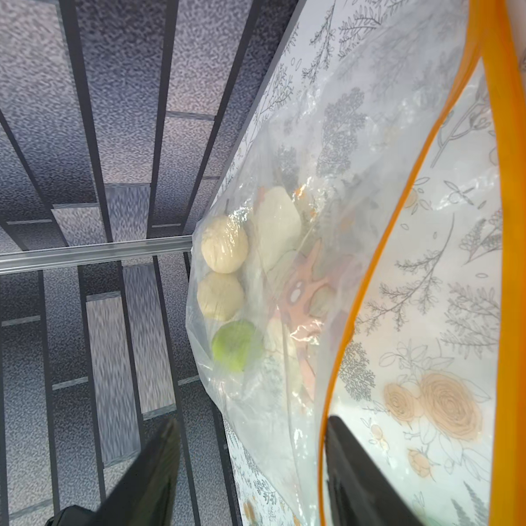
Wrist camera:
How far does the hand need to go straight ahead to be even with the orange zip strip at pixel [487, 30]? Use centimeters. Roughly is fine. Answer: roughly 12 cm
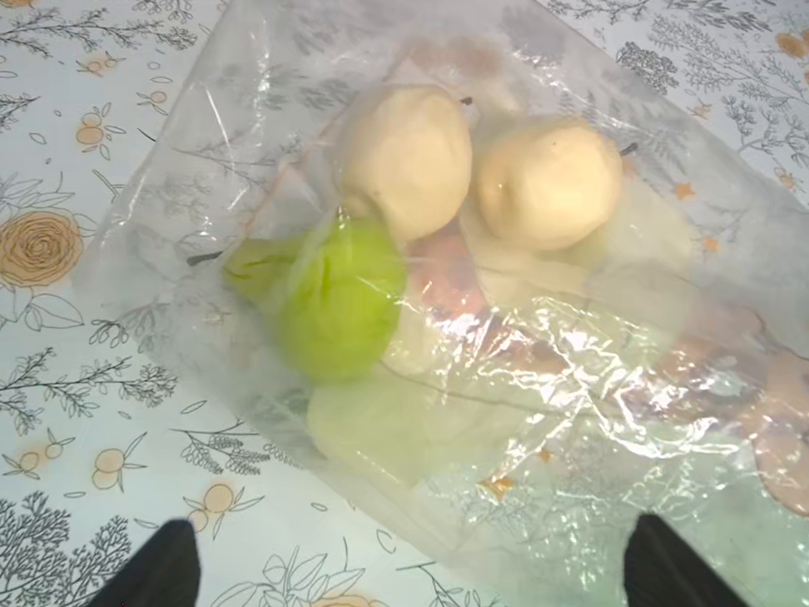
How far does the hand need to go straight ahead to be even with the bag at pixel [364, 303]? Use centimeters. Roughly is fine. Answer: roughly 13 cm
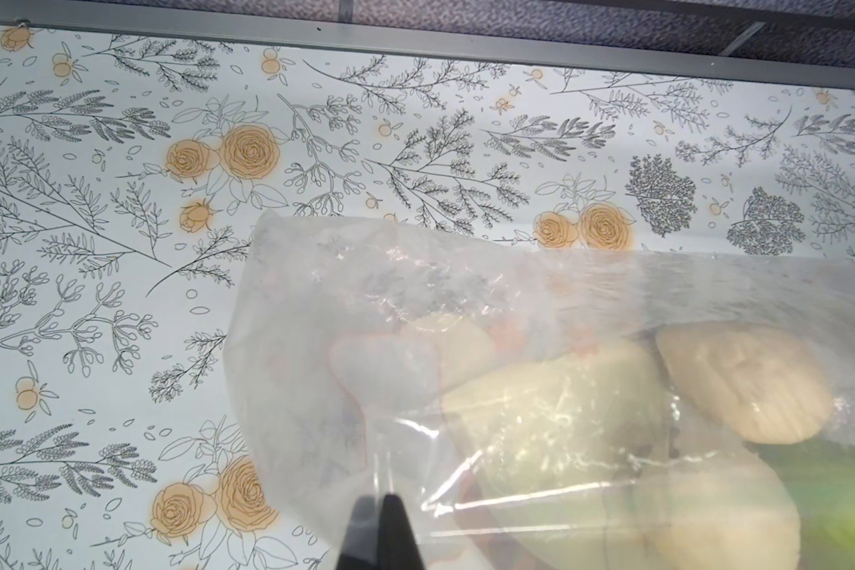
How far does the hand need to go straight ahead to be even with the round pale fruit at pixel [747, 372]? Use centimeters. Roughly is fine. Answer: roughly 13 cm
